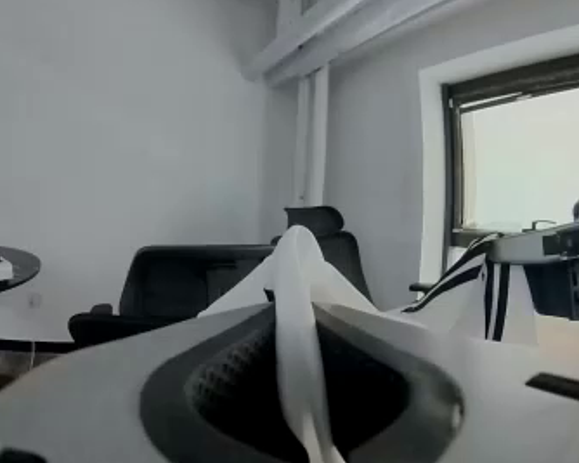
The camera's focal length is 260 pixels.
[INFO] pixel (x=323, y=176) minus pixel (x=389, y=113) depth: 30 centimeters
[INFO] depth reading for pixel (x=92, y=297): 149 centimeters
[INFO] pixel (x=463, y=49) observed depth: 98 centimeters
[INFO] further back: pixel (x=356, y=49) or pixel (x=255, y=208): pixel (x=255, y=208)
[INFO] pixel (x=491, y=285) z-depth: 25 centimeters
